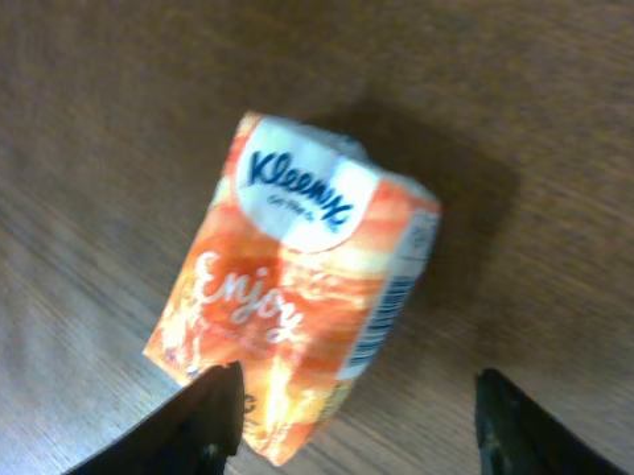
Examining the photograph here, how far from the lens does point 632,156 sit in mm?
92

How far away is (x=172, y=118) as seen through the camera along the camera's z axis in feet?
0.495

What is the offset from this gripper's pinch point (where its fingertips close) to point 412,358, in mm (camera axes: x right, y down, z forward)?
(19, -2, 20)

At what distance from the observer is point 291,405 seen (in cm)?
10.5

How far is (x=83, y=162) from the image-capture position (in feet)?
0.559

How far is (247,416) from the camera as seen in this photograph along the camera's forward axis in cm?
10.9

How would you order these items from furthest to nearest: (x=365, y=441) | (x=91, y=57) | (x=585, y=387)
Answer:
(x=91, y=57) > (x=365, y=441) > (x=585, y=387)

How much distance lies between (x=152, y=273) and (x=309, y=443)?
3.10 inches

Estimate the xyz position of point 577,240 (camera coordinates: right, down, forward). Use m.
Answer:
(0.062, 0.001, 0.097)

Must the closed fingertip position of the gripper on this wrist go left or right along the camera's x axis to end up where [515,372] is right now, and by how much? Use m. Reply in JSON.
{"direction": "right", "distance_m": 0.043}

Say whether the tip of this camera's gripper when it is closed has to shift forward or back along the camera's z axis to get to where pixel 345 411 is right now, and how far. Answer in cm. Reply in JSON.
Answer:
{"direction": "forward", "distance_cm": 2.9}

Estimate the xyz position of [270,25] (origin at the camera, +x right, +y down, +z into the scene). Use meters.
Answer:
(-0.014, -0.066, 0.134)

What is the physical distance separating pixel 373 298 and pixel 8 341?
6.90 inches

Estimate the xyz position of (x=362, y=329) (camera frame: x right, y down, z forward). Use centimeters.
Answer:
(1.1, 2.1, 9.9)

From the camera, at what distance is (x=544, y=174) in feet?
0.328

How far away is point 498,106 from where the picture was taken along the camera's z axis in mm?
105

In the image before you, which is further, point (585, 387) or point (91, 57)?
point (91, 57)

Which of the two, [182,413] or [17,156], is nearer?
[182,413]

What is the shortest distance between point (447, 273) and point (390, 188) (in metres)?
0.032

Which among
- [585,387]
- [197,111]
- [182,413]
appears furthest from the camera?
[197,111]

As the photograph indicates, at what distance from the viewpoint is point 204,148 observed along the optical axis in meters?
0.145

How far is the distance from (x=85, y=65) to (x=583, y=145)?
17.4 centimetres

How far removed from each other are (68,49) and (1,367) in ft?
0.449

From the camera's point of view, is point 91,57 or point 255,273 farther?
point 91,57

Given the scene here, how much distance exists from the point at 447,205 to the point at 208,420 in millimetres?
75

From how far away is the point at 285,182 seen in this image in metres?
0.103

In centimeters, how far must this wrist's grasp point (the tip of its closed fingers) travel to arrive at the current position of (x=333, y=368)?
0.8
